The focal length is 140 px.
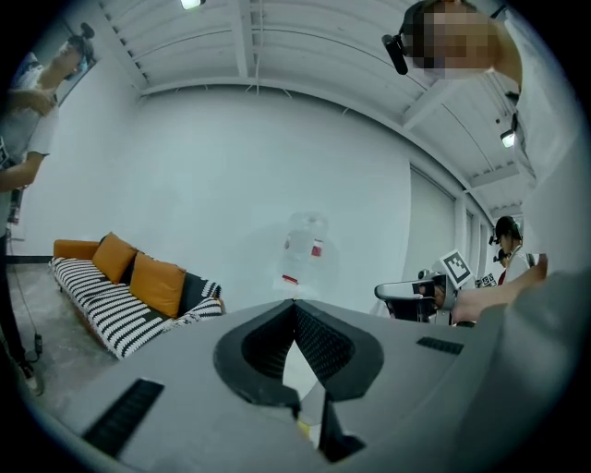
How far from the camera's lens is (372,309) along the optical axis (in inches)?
46.17

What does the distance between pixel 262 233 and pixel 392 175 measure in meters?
1.55

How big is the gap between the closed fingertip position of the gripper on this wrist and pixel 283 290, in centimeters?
70.8

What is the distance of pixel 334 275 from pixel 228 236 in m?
0.95

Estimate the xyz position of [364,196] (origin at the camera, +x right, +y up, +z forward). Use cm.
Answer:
(68.2, 37.7, 125.3)

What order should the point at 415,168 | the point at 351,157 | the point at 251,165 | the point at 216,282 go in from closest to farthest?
the point at 216,282, the point at 251,165, the point at 351,157, the point at 415,168

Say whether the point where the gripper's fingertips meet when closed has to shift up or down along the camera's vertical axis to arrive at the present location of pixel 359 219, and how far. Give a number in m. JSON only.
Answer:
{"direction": "up", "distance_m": 0.197}

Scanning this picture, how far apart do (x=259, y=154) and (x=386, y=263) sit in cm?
160.6

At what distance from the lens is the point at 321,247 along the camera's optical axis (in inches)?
34.78

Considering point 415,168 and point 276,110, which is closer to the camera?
point 276,110

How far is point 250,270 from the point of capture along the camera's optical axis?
1.07 m

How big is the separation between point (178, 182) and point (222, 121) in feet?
2.60

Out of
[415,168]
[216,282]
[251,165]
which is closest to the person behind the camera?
[216,282]

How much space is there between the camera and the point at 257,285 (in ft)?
3.50

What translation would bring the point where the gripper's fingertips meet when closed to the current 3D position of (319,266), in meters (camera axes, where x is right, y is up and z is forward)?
(0.206, -0.213, 1.032)

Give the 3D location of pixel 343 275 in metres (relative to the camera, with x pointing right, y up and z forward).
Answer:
(0.436, -0.361, 1.162)

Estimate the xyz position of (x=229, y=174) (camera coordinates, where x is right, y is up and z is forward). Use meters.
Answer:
(-0.575, 0.539, 1.114)

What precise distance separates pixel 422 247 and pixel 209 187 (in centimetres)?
263.4

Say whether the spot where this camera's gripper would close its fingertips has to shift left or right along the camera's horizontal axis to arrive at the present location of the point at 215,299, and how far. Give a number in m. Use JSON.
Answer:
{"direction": "left", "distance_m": 0.604}

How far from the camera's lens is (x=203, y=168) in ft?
3.57

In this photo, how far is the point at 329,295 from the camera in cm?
113.1

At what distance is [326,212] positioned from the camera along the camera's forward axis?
1.19 m

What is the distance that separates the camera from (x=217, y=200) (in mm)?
1084

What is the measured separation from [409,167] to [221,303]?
254.5 centimetres

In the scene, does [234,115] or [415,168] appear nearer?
[234,115]

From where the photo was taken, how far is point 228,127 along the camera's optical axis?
1.15 m

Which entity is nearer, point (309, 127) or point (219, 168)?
point (219, 168)
